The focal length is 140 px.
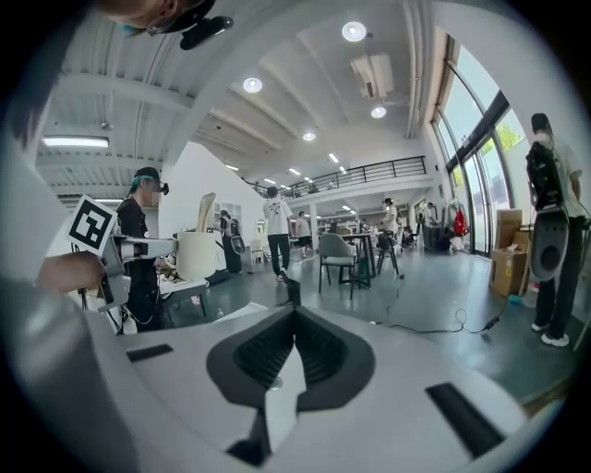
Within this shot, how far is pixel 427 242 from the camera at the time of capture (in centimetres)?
403.3

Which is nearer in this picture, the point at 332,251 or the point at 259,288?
the point at 332,251

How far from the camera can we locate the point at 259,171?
8.820m

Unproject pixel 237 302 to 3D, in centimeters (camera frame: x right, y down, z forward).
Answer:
(-78.2, 85.5, 162.3)

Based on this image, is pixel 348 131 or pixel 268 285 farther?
pixel 348 131

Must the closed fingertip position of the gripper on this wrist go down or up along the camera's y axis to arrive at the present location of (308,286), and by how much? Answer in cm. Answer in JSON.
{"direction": "down", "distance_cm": 73.3}

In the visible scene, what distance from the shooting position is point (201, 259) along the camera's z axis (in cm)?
24.7

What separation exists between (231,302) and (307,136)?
20.656 ft

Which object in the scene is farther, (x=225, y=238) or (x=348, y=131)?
(x=348, y=131)

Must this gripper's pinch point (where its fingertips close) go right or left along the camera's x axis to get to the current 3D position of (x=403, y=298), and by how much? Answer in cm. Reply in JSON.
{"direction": "right", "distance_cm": 120.4}

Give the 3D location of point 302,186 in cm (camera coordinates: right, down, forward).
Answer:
(24.7, -293.0, 780.3)

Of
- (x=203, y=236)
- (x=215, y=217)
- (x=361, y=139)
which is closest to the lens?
(x=203, y=236)

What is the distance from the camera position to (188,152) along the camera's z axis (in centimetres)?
268.4

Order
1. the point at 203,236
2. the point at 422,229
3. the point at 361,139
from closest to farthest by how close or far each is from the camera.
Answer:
the point at 203,236, the point at 422,229, the point at 361,139

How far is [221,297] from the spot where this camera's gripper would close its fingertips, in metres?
2.171

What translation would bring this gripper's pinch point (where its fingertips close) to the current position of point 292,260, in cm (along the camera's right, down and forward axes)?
(-18.9, 72.7, 446.3)

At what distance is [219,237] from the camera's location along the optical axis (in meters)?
2.465

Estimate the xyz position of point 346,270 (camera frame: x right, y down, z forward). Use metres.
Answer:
(0.988, 0.685, 2.708)

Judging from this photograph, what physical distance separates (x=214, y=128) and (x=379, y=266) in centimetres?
816.4

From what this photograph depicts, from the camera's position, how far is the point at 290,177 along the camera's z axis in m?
9.482

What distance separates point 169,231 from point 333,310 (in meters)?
3.179

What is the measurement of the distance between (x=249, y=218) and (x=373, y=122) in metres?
7.092

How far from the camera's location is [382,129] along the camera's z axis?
492.5 cm

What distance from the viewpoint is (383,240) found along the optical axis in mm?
2254

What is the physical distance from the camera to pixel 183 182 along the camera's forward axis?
8.416 feet

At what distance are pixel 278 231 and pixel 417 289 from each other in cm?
224.9

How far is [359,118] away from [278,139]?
4486 millimetres
